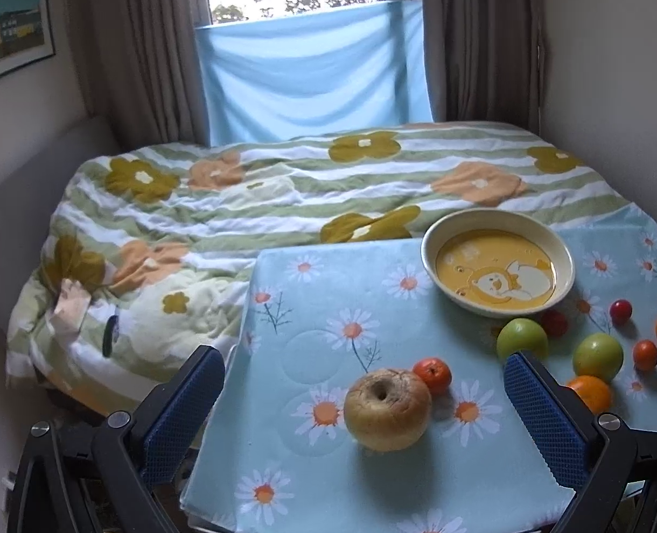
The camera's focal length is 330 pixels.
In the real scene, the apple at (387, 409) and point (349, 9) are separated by one hundred sixty-two centimetres, point to point.
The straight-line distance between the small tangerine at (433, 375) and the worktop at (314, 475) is fourteen centimetres.
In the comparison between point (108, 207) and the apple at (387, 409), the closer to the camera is the apple at (387, 409).
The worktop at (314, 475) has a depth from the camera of twenty-five centimetres.
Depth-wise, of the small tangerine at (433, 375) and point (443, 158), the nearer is the small tangerine at (433, 375).
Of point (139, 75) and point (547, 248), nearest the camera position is point (547, 248).
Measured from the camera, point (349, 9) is one hundred twenty centimetres away.
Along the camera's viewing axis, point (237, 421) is thirty centimetres out.
